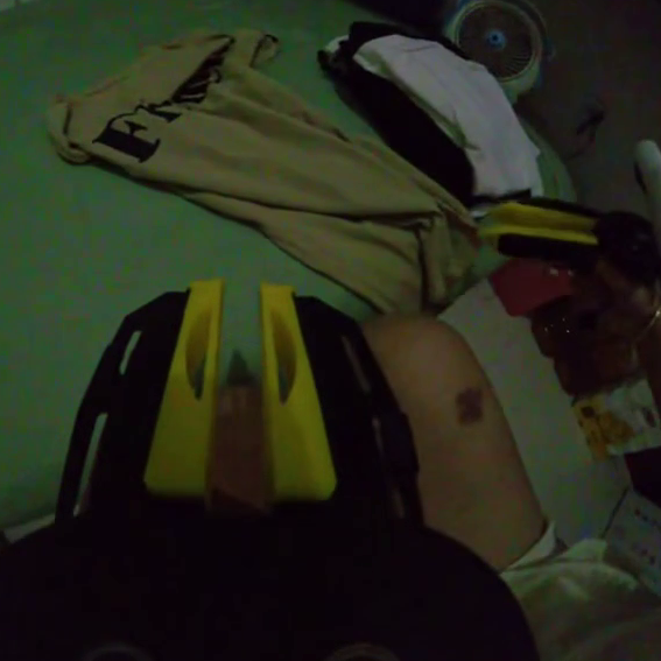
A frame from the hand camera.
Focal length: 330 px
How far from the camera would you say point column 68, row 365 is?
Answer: 31.5 cm
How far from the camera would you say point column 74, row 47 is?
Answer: 47.5 cm
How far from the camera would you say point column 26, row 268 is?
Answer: 31.7 cm
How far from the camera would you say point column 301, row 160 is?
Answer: 52.3 cm
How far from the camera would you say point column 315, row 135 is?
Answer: 52.9 cm
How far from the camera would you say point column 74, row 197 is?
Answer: 37.0 cm
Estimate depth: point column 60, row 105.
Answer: 39.7 cm
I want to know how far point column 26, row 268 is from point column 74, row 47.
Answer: 73.3 cm
